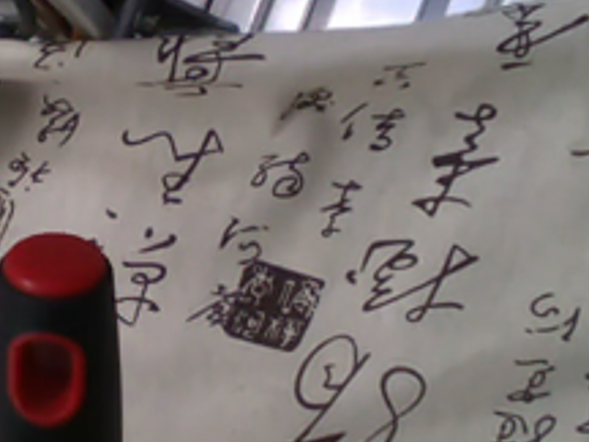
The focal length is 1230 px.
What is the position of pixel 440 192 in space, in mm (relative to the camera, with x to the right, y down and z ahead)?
(51, -10, 459)

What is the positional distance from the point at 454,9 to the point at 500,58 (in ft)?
0.122

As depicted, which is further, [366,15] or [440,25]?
[366,15]

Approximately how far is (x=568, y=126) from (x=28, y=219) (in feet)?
0.656

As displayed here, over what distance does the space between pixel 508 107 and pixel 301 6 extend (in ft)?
0.285

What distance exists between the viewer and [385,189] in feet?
1.521

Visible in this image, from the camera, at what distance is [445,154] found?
46.3 centimetres

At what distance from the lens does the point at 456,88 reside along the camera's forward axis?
0.456m

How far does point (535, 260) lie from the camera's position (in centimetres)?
44.7

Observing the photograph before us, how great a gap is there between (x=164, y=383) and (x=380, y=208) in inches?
4.00

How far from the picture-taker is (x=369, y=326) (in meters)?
0.448

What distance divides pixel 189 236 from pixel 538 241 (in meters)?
0.122

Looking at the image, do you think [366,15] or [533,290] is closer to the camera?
[533,290]

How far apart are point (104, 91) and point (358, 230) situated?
0.354 ft

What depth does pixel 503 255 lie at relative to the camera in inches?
17.67

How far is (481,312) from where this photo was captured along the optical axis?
0.444 meters

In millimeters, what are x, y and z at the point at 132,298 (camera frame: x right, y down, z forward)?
(-61, 29, 465)

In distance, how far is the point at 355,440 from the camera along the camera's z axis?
44.4 cm

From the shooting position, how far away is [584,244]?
17.60 inches

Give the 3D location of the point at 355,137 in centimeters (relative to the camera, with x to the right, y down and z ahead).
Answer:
(2.2, -3.1, 46.6)
